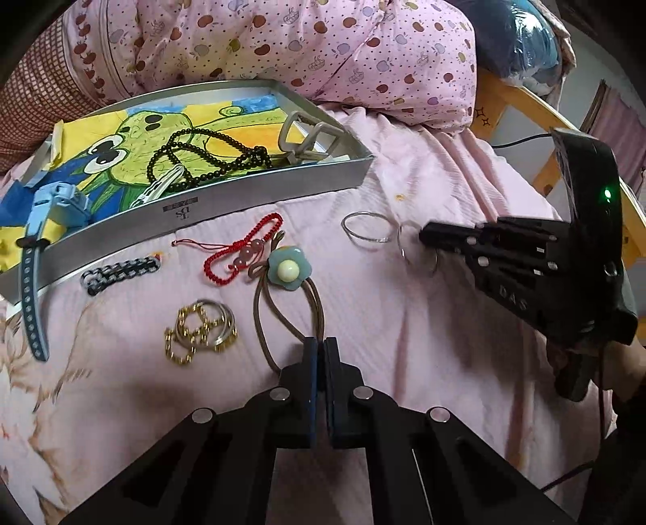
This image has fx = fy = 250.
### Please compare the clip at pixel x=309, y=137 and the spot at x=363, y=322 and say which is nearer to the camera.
Looks like the spot at x=363, y=322.

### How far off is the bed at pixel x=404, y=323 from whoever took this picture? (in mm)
I'd estimate 142 mm.

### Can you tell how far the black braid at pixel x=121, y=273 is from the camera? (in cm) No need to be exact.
Looks like 11 cm.

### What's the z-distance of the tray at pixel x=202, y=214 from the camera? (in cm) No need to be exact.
About 15 cm.

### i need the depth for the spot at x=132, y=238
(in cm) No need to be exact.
13 cm.

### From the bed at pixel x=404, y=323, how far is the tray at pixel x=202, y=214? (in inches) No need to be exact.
~6 in

